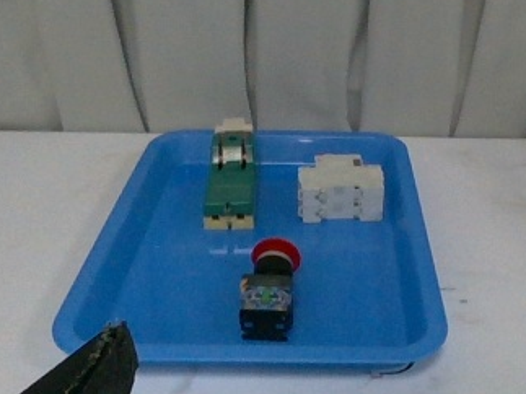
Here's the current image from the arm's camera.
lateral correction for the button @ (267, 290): Left by 5 cm.
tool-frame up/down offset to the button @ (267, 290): Down by 22 cm.
